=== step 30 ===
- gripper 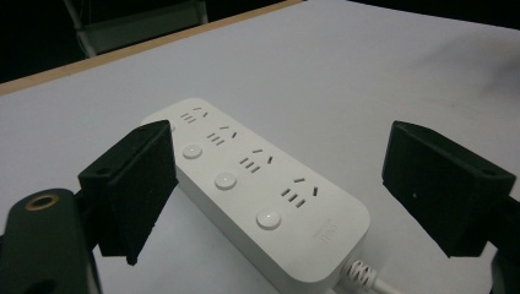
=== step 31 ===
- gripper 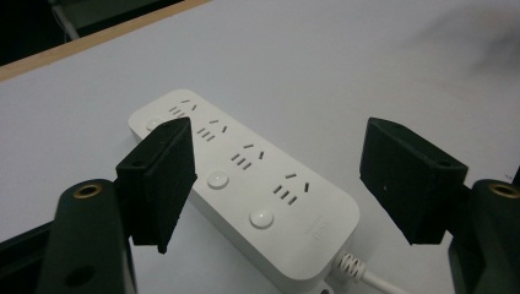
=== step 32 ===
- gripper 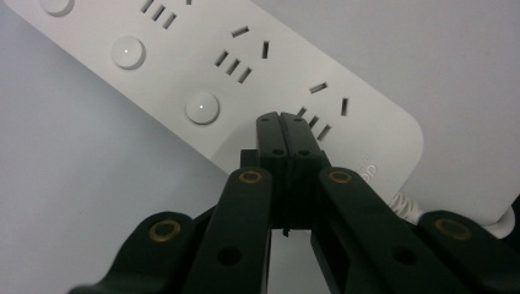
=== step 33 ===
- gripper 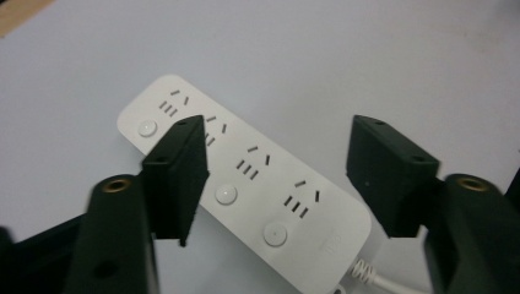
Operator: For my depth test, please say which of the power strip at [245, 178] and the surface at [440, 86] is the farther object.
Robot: surface at [440, 86]
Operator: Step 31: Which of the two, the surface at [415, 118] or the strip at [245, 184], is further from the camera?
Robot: surface at [415, 118]
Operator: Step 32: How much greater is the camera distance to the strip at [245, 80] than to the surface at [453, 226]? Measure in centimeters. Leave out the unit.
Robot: 6
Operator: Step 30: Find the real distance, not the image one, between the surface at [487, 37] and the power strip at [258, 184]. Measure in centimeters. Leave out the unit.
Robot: 52
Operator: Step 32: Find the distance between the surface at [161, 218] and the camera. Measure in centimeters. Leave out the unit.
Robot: 6
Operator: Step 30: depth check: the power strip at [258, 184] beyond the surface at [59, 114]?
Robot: no
